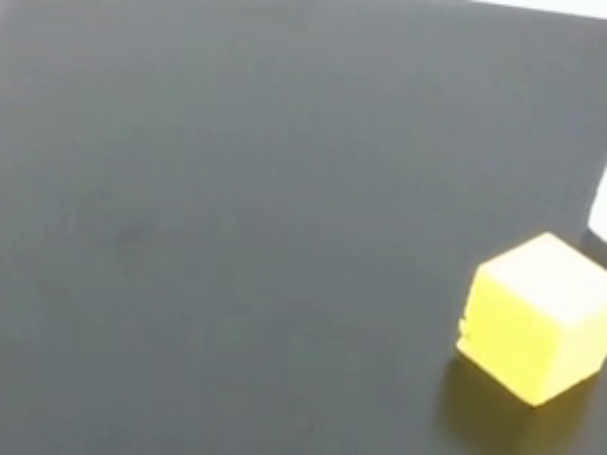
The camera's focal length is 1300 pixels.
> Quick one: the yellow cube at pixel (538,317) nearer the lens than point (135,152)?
Yes.
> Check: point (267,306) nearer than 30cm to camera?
No.
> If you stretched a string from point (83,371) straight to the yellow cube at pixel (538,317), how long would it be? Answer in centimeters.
Around 14.6cm.
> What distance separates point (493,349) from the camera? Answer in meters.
Around 0.439m.
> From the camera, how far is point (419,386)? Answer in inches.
Around 17.0in.
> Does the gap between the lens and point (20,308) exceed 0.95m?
No.
